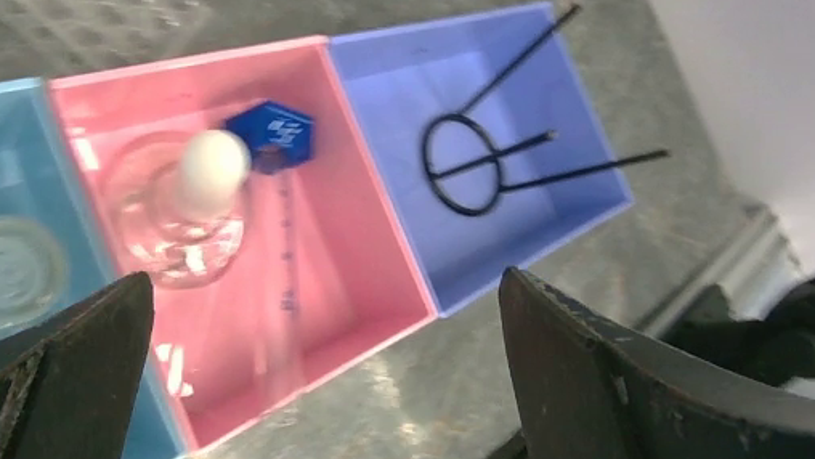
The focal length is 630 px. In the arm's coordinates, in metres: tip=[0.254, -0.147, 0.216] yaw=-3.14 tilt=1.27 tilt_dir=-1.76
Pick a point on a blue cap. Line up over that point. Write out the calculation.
Blue cap: pixel (271, 127)
Spot straight below the gripper: (114, 356)
Gap right in the image: about 0.060 m
Gap up in the image: about 0.123 m
Image right, in the arm's axes = (cos(yaw), sin(yaw)) = (cos(-3.14), sin(-3.14)) = (-1.000, -0.002)
Image up, in the arm's axes = (-sin(yaw), cos(yaw)) = (0.002, -1.000)
Move = gap right * image right + gap up * image up = 0.060 * (-1.000, -0.002) + 0.123 * (0.002, -1.000) = (-0.060, -0.123) m
New position = tip + move = (0.254, -0.147) + (-0.060, -0.123) = (0.194, -0.270) m
Length of the move = sqrt((-0.060)^2 + (-0.123)^2) = 0.137 m
Lined up already (within 0.02 m)? 0.137 >= 0.02, so no
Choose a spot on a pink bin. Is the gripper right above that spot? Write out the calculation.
Pink bin: pixel (355, 281)
Spot straight below the gripper: (114, 356)
Gap right in the image: about 0.135 m
Gap up in the image: about 0.051 m
Image right, in the arm's axes = (cos(yaw), sin(yaw)) = (cos(-3.14), sin(-3.14)) = (-1.000, -0.002)
Image up, in the arm's axes = (-sin(yaw), cos(yaw)) = (0.002, -1.000)
Move = gap right * image right + gap up * image up = 0.135 * (-1.000, -0.002) + 0.051 * (0.002, -1.000) = (-0.135, -0.051) m
New position = tip + move = (0.254, -0.147) + (-0.135, -0.051) = (0.119, -0.198) m
Length of the move = sqrt((-0.135)^2 + (-0.051)^2) = 0.144 m
Lined up (within 0.02 m)? 0.144 >= 0.02, so no
